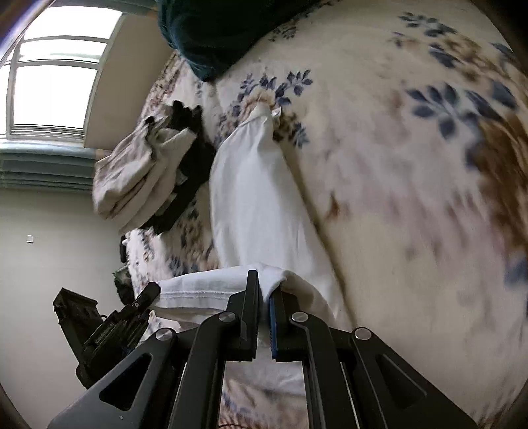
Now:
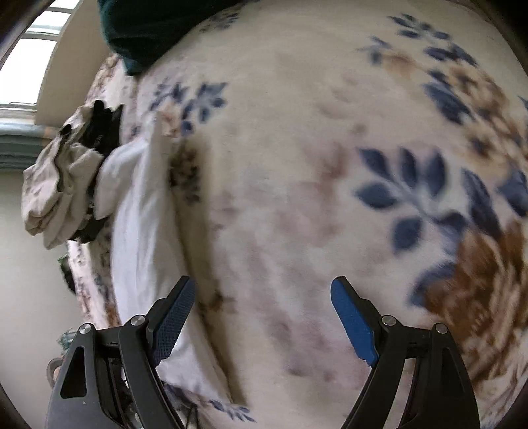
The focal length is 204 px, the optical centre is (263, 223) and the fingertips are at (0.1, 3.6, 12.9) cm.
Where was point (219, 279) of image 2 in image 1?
[334, 189]
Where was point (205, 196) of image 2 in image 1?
[312, 138]
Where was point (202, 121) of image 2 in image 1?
[298, 94]
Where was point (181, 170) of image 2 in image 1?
[285, 128]
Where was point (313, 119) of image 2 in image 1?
[376, 81]
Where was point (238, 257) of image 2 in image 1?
[348, 167]
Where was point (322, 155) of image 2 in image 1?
[387, 97]
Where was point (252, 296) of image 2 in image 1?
[364, 191]
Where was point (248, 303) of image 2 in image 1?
[361, 200]
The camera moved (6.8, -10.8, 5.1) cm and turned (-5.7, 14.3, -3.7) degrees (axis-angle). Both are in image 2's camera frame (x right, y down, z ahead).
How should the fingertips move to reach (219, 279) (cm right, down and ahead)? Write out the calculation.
Same point in image 1: (334, 189)
Lens distortion: small
Without the rotation = (334, 189) rotated by (5.7, -14.3, 3.7) degrees = (284, 173)
Shift in y = 173 - 279 = -106 px
Pixels from centre = 173 - 223 = -50 px
Depth = (focal length × move down - pixels from centre × move ahead) / shift = (204 × (-10.8) - (-50) × 5.1) / (-106) = (-2203.2 - (-255)) / (-106) = -1948.2 / (-106) = 18.4 cm
Right of the camera ≈ -4.1 cm
Down from the camera ≈ 5.3 cm
From the fingertips = (right, down, depth) - fingertips = (-4.1, 5.3, 18.4) - (0.1, 3.6, 12.9) = (-4.2, 1.7, 5.5) cm
Between the fingers? no
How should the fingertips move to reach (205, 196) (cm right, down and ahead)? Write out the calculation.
Same point in image 1: (312, 138)
Lens distortion: too large to triangulate
Estimated depth ≈ 19.0 cm
Right of the camera = (x - centre x) × depth / focal length = (205 - 263) × 19.0 / 204 = -5.4 cm
Down from the camera = (y - centre y) × depth / focal length = (196 - 223) × 19.0 / 204 = -2.5 cm
From the fingertips = (right, down, depth) - fingertips = (-5.4, -2.5, 19.0) - (0.1, 3.6, 12.9) = (-5.5, -6.1, 6.1) cm
Between the fingers? no
